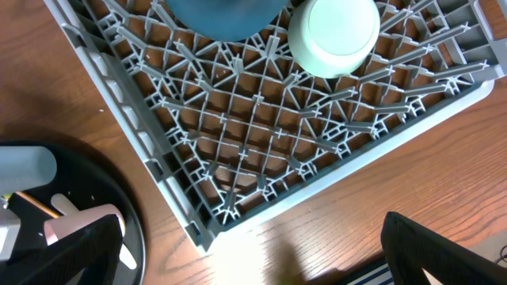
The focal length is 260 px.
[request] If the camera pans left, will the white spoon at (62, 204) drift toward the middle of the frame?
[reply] yes
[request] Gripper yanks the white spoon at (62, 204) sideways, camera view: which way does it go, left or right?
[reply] right
